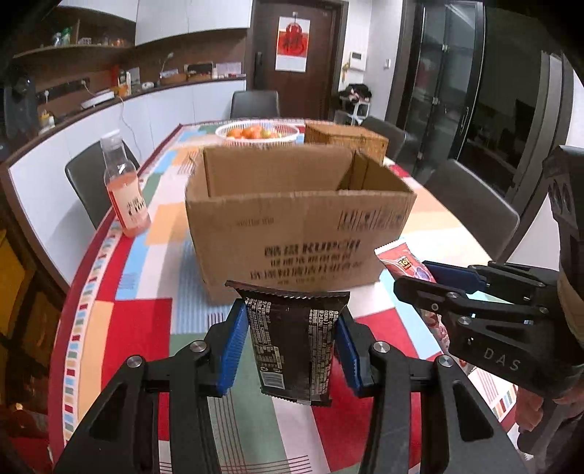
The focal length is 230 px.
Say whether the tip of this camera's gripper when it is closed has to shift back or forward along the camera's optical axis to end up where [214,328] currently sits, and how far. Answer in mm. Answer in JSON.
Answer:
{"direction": "back", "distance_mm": 37}

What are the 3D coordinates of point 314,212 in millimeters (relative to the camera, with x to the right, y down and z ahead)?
(21, -32, 194)

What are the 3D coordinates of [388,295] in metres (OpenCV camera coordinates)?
(0.143, 0.069, 0.299)

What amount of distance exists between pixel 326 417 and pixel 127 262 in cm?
36.1

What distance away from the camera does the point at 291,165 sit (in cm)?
30.8

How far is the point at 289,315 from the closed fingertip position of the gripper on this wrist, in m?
0.018

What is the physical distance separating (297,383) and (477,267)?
0.526 ft

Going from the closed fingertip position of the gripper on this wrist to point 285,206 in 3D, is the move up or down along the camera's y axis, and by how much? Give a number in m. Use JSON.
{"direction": "up", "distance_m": 0.069}

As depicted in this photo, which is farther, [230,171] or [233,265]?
[230,171]

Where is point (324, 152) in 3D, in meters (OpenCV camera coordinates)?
(0.050, -0.139, 0.304)

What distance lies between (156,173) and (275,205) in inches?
20.45

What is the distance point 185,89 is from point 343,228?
6.644 feet

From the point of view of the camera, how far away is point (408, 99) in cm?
143.5

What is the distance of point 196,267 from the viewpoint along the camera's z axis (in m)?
0.312

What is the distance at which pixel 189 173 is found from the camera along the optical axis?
0.530 meters

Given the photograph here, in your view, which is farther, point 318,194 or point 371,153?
point 371,153

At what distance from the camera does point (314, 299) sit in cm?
10.8

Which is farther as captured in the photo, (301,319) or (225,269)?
(225,269)

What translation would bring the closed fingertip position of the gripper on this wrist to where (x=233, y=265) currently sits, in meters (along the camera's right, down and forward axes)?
(-0.056, -0.018, 0.089)

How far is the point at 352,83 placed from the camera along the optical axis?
1888 mm

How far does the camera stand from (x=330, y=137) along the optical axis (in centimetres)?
56.7

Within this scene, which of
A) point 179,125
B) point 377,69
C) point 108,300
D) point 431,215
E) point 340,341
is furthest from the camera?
point 377,69

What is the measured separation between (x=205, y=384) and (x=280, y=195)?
147 millimetres

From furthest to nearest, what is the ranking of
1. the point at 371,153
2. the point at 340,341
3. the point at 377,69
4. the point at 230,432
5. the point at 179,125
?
the point at 377,69 > the point at 179,125 > the point at 371,153 > the point at 230,432 > the point at 340,341

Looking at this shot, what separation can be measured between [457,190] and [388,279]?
529 millimetres

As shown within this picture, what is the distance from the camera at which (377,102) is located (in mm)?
1755

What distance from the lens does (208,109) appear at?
160.4 cm
